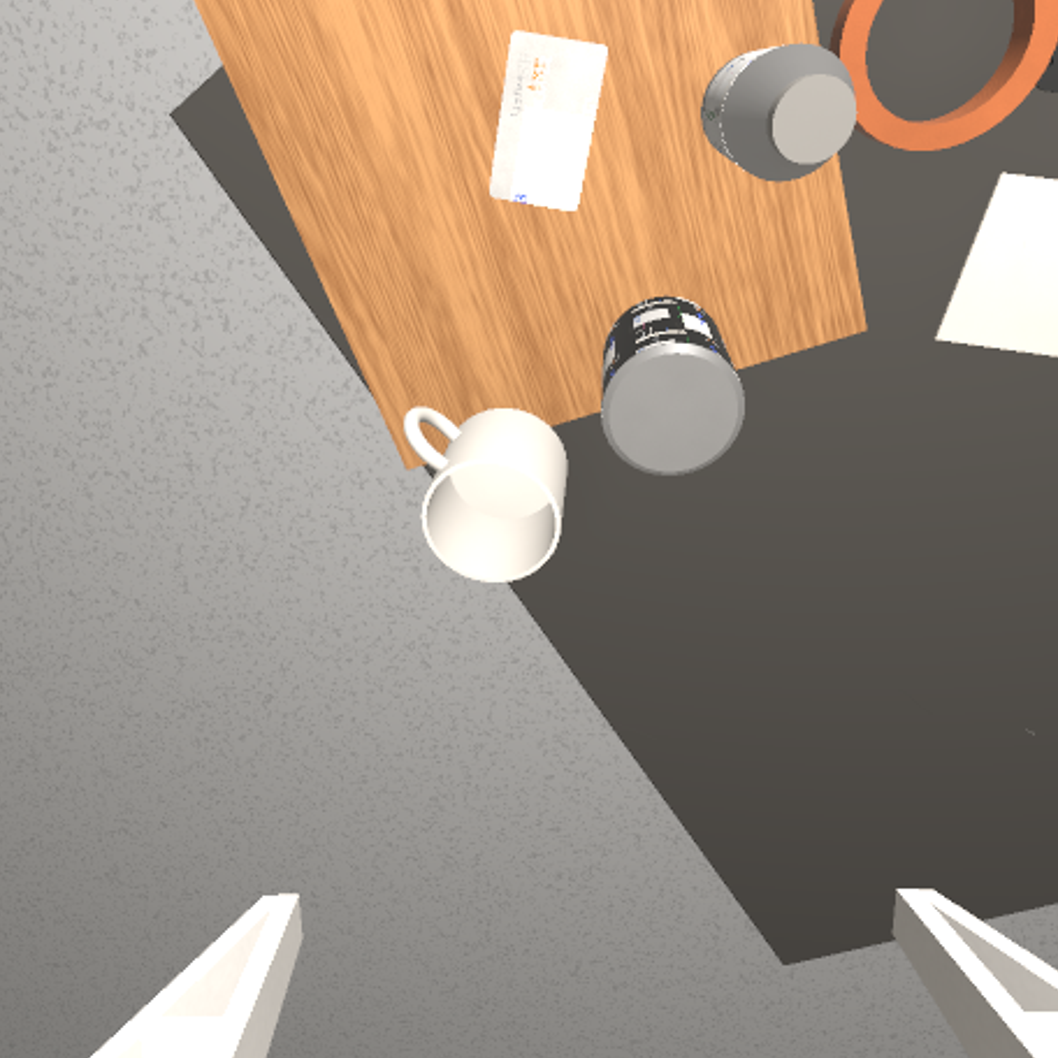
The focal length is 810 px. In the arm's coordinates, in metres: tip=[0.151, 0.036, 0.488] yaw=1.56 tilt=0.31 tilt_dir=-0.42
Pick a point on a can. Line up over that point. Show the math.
Can: pixel (669, 388)
Spot straight below the gripper: (608, 240)
Error right in the image ≈ 0.034 m
Error up in the image ≈ -0.056 m
Image right, in the arm's axes = (cos(yaw), sin(yaw)) = (cos(1.56), sin(1.56)) = (0.011, 1.000)
Image up, in the arm's axes = (-sin(yaw), cos(yaw)) = (-1.000, 0.011)
Move = error right * image right + error up * image up = 0.034 * (0.011, 1.000) + (-0.056) * (-1.000, 0.011) = (0.056, 0.033) m
Target = tip + move = (0.151, 0.036) + (0.056, 0.033) = (0.207, 0.069) m
Distance to move = sqrt(0.056^2 + 0.033^2) = 0.065 m
Lined up before the move (within 0.02 m)? 0.065 >= 0.02, so no
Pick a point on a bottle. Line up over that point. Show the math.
Bottle: pixel (794, 117)
Spot straight below the gripper: (608, 240)
Error right in the image ≈ 0.067 m
Error up in the image ≈ 0.070 m
Image right, in the arm's axes = (cos(yaw), sin(yaw)) = (cos(1.56), sin(1.56)) = (0.011, 1.000)
Image up, in the arm's axes = (-sin(yaw), cos(yaw)) = (-1.000, 0.011)
Move = error right * image right + error up * image up = 0.067 * (0.011, 1.000) + 0.070 * (-1.000, 0.011) = (-0.069, 0.068) m
Target = tip + move = (0.151, 0.036) + (-0.069, 0.068) = (0.082, 0.104) m
Distance to move = sqrt((-0.069)^2 + 0.068^2) = 0.097 m
Lined up before the move (within 0.02 m)? 0.097 >= 0.02, so no
